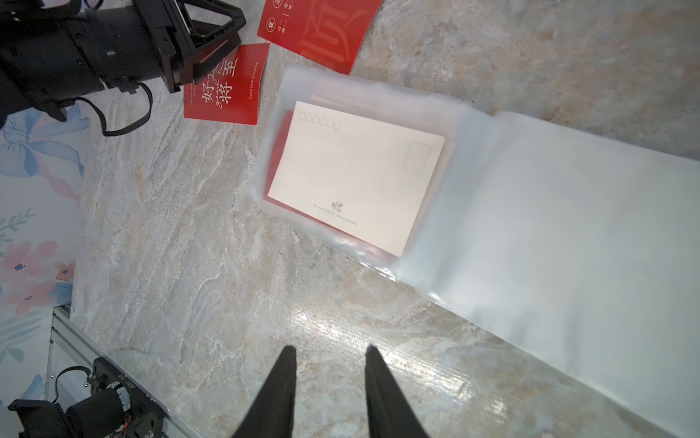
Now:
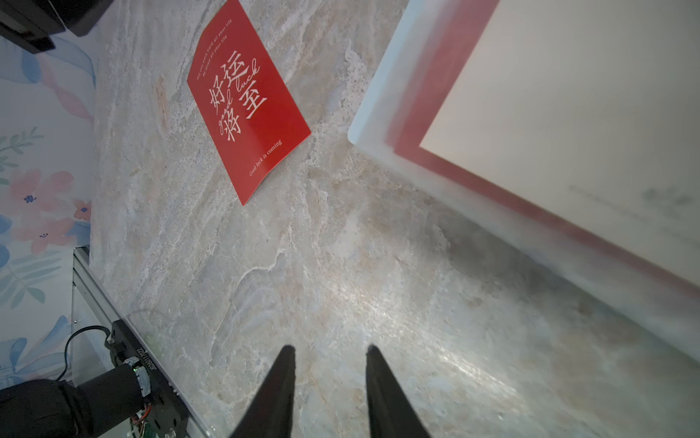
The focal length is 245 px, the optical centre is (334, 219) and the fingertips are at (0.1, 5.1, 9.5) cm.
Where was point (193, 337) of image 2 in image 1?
[165, 346]
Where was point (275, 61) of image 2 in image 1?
[210, 155]
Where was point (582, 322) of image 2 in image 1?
[348, 262]
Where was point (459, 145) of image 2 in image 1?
[282, 193]
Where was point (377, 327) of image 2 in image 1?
[275, 294]
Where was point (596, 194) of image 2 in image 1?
[320, 206]
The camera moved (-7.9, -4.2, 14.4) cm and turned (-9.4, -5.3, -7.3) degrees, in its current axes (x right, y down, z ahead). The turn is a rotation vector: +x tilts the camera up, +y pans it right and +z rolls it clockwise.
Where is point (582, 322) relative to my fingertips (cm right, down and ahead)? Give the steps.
In image 1: (348, 262)
Lens distortion: small
Without the rotation = (348, 262) rotated by (9.4, 5.3, 7.3) degrees = (367, 224)
Shift in x = 367 − 582 = -215 px
Pixels from centre = 367 − 334 = 33 px
Depth = (focal length × move right − pixels from centre × move ahead) ÷ shift = (245 × (-7.9) − 33 × 14.4) ÷ (-215) = (-1935.5 − 475.2) ÷ (-215) = -2410.7 ÷ (-215) = 11.2 cm
Right of the camera ≈ 11.4 cm
Down from the camera ≈ 4.4 cm
Offset = (right, down, depth) − fingertips = (11.4, 4.4, 11.2) − (0.1, 5.1, 9.5) = (11.3, -0.7, 1.7) cm
Between the fingers? no
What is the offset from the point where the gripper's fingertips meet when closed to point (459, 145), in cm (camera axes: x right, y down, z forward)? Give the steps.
In image 1: (282, 193)
Lens distortion: small
Without the rotation = (282, 193) rotated by (9.4, 5.3, 7.3) degrees = (310, 147)
Shift in x = 310 − 459 = -149 px
Pixels from centre = 310 − 334 = -24 px
Depth = (focal length × move right − pixels from centre × move ahead) ÷ shift = (245 × (-7.9) − (-24) × 14.4) ÷ (-149) = (-1935.5 − (-345.6)) ÷ (-149) = -1589.9 ÷ (-149) = 10.7 cm
Right of the camera ≈ 5.5 cm
Down from the camera ≈ -3.0 cm
Offset = (right, down, depth) − fingertips = (5.5, -3.0, 10.7) − (0.1, 5.1, 9.5) = (5.4, -8.1, 1.2) cm
Between the fingers? no
